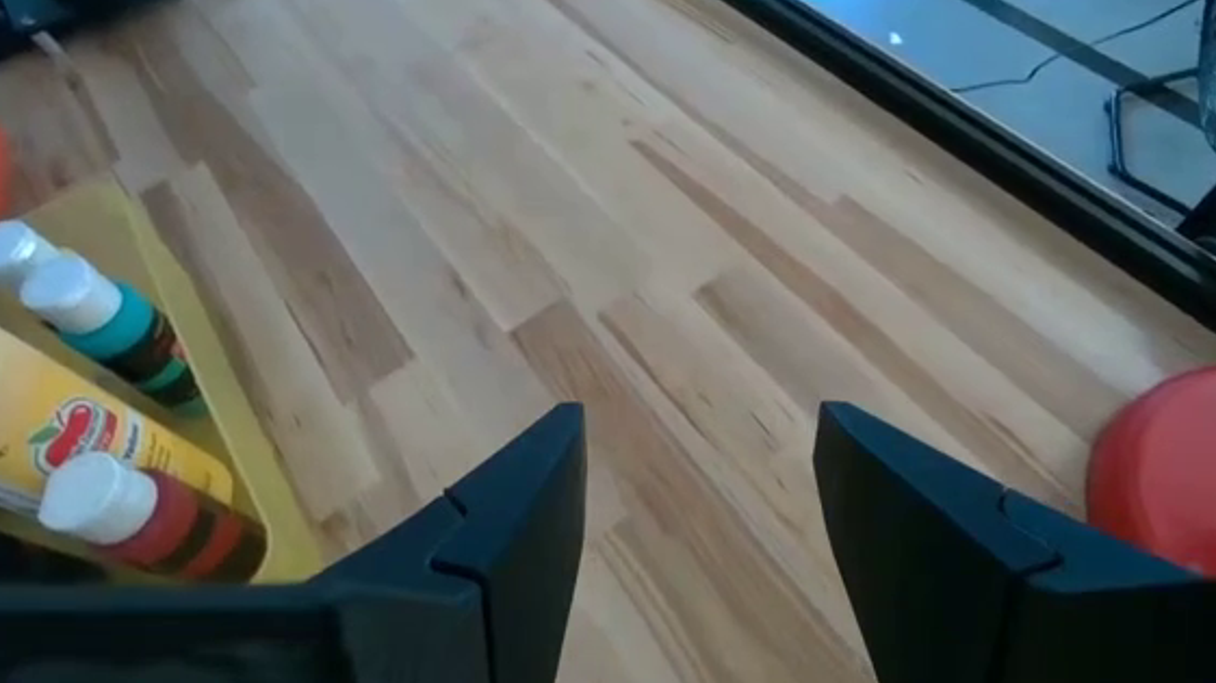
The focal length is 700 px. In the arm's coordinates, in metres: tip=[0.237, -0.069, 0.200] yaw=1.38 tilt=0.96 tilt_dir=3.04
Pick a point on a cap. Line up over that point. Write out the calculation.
Cap: at (98, 504)
Spot straight below the gripper: (737, 643)
Gap right in the picture ≈ -0.209 m
Gap up in the picture ≈ 0.029 m
Picture right, in the arm's axes = (cos(yaw), sin(yaw)) = (cos(1.38), sin(1.38)) = (0.190, 0.982)
Picture up, in the arm's axes = (-sin(yaw), cos(yaw)) = (-0.982, 0.190)
Move = gap right × picture right + gap up × picture up = -0.209 × (0.190, 0.982) + 0.029 × (-0.982, 0.190) = (-0.068, -0.200) m
Target = tip + move = (0.237, -0.069) + (-0.068, -0.200) = (0.169, -0.269) m
Length of the move = √((-0.068)² + (-0.200)²) = 0.211 m
Lined up already (within 0.02 m)? 0.211 ≥ 0.02, so no
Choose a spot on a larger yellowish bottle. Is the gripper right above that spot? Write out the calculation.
Larger yellowish bottle: at (27, 415)
Spot straight below the gripper: (737, 643)
Gap right in the picture ≈ -0.228 m
Gap up in the picture ≈ 0.052 m
Picture right, in the arm's axes = (cos(yaw), sin(yaw)) = (cos(1.38), sin(1.38)) = (0.190, 0.982)
Picture up, in the arm's axes = (-sin(yaw), cos(yaw)) = (-0.982, 0.190)
Move = gap right × picture right + gap up × picture up = -0.228 × (0.190, 0.982) + 0.052 × (-0.982, 0.190) = (-0.094, -0.214) m
Target = tip + move = (0.237, -0.069) + (-0.094, -0.214) = (0.143, -0.283) m
Length of the move = √((-0.094)² + (-0.214)²) = 0.234 m
Lined up (within 0.02 m)? 0.234 ≥ 0.02, so no
